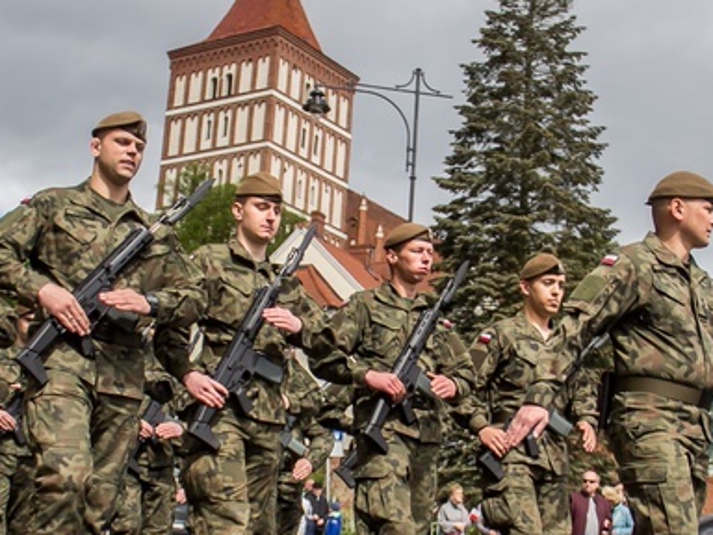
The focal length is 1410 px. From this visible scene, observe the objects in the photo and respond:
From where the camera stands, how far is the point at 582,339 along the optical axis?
587 centimetres

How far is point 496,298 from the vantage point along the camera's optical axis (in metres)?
36.3

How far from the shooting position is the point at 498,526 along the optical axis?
7.83 metres

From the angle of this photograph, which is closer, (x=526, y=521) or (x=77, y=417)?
(x=77, y=417)

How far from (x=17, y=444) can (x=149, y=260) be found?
15.5 feet

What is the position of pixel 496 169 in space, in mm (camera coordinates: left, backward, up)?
(-3840, -38583, 2673)

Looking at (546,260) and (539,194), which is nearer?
(546,260)

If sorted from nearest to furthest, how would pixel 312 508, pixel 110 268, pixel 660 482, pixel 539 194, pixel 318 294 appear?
1. pixel 660 482
2. pixel 110 268
3. pixel 312 508
4. pixel 539 194
5. pixel 318 294

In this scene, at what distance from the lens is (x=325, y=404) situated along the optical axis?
11.8 m

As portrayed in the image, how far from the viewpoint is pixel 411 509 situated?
297 inches

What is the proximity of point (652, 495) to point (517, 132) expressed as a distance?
3406 cm

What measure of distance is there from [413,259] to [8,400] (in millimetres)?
4400

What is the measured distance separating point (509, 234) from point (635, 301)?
3200cm

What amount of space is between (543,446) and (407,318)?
3.51 ft

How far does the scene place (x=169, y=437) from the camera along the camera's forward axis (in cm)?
1055

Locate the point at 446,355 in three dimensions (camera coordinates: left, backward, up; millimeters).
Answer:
(-536, -8388, -525)

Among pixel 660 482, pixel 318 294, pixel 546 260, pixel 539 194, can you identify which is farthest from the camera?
pixel 318 294

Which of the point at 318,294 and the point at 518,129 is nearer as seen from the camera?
the point at 518,129

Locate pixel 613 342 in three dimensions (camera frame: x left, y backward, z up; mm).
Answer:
(-1144, -6215, -334)

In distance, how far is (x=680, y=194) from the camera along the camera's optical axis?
20.9 ft

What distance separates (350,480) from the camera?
8.52 meters

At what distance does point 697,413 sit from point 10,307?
5.09m

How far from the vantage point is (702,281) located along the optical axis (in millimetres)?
6355
